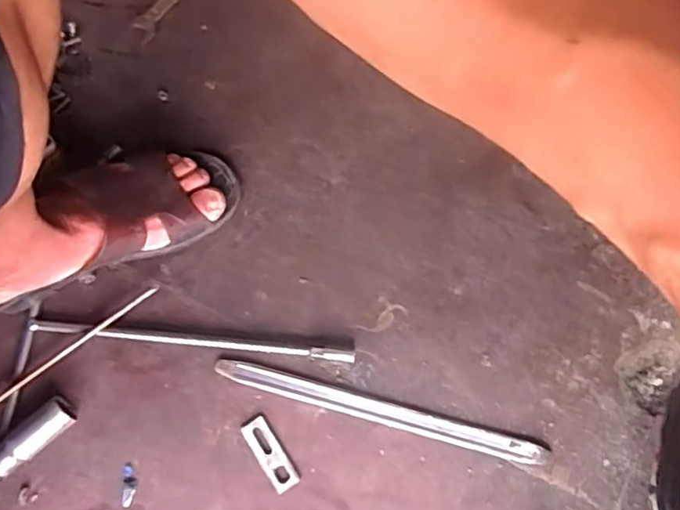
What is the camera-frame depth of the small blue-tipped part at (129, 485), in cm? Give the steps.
Opposite edges: (130, 462), (128, 508)
Actual size across the view: about 3.8 cm
Size in pixels = sqrt((130 - 128)^2 + (508 - 462)^2) = 46 px
Focal length: about 630 px
Depth = focal length * actual size / size in pixels = 630 * 3.8 / 46 = 52.0 cm
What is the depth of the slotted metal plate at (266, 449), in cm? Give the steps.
Opposite edges: (249, 419), (290, 488)
Actual size across the view: about 6.7 cm
Size in pixels = sqrt((290 - 249)^2 + (488 - 419)^2) = 80 px
Depth = focal length * actual size / size in pixels = 630 * 6.7 / 80 = 52.8 cm
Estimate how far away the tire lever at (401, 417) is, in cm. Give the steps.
Opposite edges: (214, 365), (546, 457)
Actual size across the view: about 29.3 cm
Size in pixels = sqrt((546 - 214)^2 + (457 - 365)^2) = 345 px
Depth = focal length * actual size / size in pixels = 630 * 29.3 / 345 = 53.5 cm
